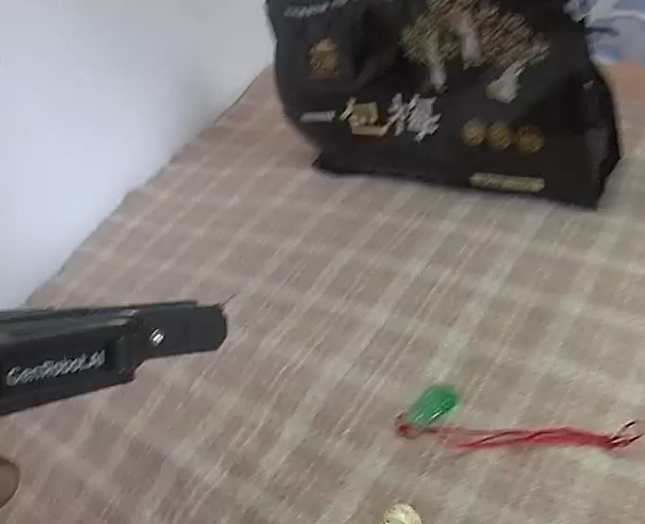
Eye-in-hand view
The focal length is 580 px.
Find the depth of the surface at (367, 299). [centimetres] 32.9 centimetres
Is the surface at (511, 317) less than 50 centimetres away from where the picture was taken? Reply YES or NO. YES
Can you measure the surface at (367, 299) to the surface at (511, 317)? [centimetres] 8.3 centimetres
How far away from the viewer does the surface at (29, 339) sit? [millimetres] 133 millimetres
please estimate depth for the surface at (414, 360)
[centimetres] 28.3 centimetres
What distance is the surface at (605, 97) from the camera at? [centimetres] 31.3 centimetres
